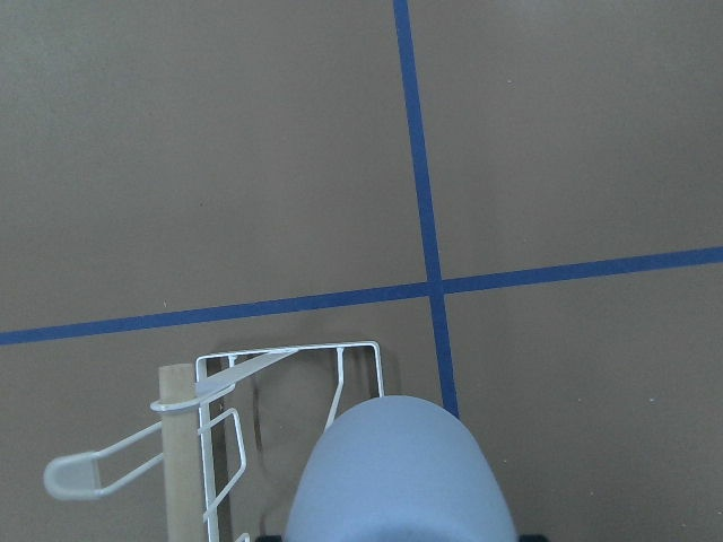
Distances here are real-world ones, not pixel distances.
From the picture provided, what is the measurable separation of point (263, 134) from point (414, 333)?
18.3 centimetres

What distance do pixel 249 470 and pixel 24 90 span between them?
0.350 m

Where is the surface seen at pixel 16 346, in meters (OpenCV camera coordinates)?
(-0.275, 0.058, 0.416)

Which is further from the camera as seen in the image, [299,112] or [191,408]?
[299,112]

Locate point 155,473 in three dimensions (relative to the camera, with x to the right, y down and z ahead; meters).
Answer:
(-0.155, 0.151, 0.394)

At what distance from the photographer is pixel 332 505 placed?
0.463 feet

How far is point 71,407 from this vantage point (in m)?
0.407

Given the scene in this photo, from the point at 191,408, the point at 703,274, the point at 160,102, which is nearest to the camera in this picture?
the point at 191,408

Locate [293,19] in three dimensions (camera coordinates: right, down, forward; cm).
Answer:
(-5.0, -18.7, 38.7)

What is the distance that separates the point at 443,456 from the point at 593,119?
28.4 cm

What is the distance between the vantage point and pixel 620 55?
351mm

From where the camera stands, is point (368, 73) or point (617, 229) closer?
point (617, 229)

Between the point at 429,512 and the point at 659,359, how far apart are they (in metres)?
0.275

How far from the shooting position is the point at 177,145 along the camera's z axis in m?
0.399

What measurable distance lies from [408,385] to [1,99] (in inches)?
15.62

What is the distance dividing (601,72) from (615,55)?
14 millimetres

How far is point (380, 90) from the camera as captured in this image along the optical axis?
1.232 feet

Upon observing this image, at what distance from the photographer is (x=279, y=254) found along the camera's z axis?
38.4cm

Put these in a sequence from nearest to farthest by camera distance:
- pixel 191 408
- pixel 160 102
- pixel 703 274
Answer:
pixel 191 408 → pixel 703 274 → pixel 160 102

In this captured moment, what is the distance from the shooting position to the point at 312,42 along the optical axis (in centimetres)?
38.4

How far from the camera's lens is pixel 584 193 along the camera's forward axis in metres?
0.353

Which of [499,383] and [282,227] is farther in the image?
[282,227]

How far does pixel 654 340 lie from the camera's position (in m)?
0.344
